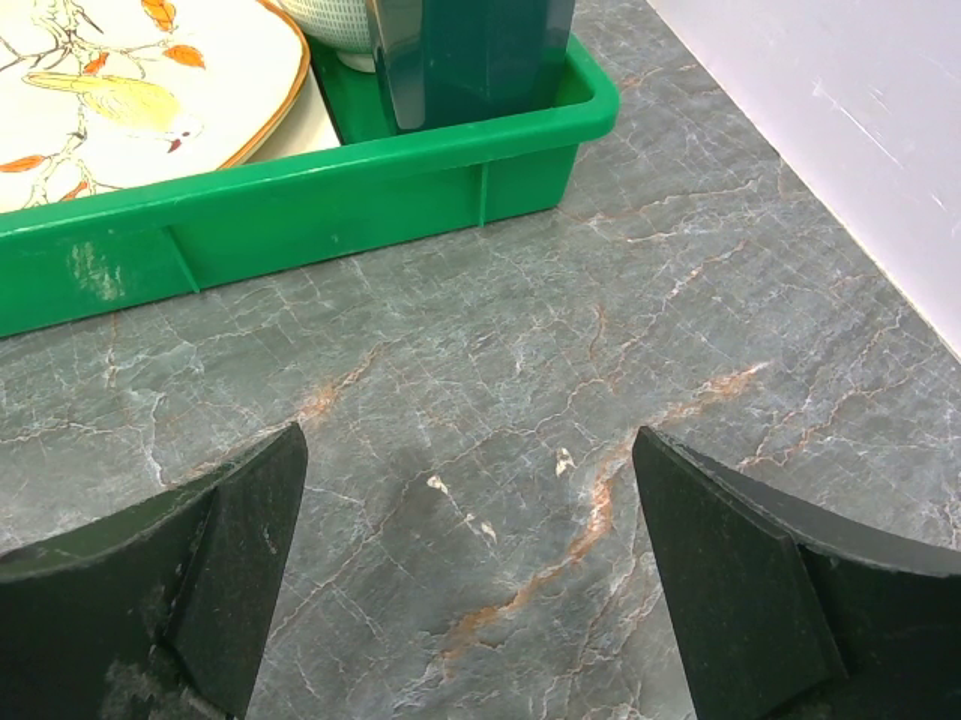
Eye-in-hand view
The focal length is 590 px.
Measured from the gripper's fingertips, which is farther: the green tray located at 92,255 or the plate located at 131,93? the plate
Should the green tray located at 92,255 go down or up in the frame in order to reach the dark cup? up
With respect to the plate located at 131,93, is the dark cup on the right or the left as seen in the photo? right
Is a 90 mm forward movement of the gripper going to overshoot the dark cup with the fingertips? no
